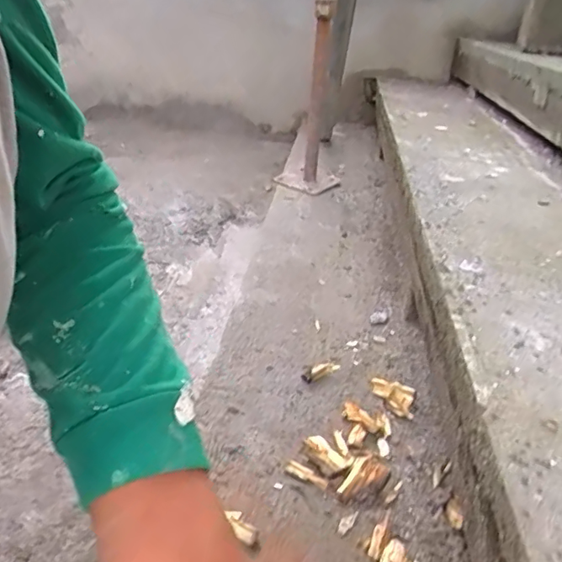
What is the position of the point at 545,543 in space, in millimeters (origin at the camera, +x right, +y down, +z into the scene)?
(130, 129, 259)

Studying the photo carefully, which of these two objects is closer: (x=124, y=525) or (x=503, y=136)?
(x=124, y=525)

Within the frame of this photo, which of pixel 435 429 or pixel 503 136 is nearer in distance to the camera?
pixel 435 429

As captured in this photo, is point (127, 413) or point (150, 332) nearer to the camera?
point (127, 413)

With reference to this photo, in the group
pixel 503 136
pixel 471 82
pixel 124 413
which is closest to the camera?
pixel 124 413

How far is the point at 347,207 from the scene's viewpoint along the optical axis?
1.046 meters

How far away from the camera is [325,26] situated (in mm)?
939

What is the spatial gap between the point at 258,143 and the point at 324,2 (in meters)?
0.801

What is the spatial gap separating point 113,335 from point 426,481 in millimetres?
334

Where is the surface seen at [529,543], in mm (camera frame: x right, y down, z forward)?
(121, 127, 256)

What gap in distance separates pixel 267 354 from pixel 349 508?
222mm

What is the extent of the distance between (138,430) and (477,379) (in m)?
0.238

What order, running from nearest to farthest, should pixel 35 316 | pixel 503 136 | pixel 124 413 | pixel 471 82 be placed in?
pixel 124 413 → pixel 35 316 → pixel 503 136 → pixel 471 82

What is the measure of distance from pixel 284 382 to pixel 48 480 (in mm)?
262

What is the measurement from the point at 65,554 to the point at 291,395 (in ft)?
0.833

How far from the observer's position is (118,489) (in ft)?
0.770

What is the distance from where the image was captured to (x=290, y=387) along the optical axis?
0.572m

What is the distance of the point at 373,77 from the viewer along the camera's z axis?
1.644 metres

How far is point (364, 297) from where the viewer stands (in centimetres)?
76.1

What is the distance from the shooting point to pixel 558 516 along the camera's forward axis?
27.4cm

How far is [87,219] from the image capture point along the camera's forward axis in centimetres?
29.5

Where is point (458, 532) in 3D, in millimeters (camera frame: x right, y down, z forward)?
(142, 202, 422)

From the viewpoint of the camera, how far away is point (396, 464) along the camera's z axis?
0.488 metres
